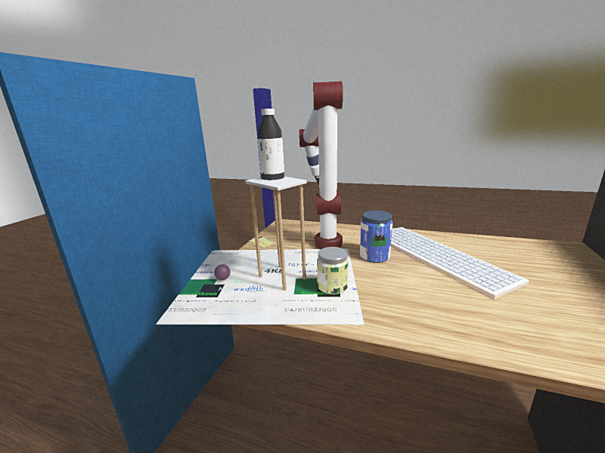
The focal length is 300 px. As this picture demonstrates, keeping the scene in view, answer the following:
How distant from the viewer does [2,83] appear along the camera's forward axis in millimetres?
660

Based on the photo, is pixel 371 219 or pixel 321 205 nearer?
pixel 371 219

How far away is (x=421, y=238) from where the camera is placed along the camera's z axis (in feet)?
3.282

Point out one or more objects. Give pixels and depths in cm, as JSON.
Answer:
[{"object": "keyboard", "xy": [457, 264], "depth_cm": 82.6}, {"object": "jar", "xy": [332, 270], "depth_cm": 71.4}, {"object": "bottle", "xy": [270, 147], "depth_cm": 70.9}]

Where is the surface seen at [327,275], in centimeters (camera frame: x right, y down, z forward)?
(6.0, 11.6, 72.1)

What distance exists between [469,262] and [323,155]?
1.648 feet

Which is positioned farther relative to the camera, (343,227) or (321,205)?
(343,227)

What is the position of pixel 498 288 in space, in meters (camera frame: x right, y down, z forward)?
(0.459, 0.146, 0.712)

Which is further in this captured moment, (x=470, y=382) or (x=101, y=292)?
(x=470, y=382)

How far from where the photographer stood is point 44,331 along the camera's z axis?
1873mm

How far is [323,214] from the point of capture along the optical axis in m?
0.957

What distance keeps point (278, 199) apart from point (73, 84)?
0.629 metres

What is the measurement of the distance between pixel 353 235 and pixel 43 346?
75.30 inches

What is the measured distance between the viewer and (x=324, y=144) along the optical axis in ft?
2.821

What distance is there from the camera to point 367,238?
2.840 feet

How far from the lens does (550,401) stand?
107.1 cm

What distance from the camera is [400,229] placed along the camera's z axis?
1082 millimetres

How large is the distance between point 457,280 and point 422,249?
0.163 metres
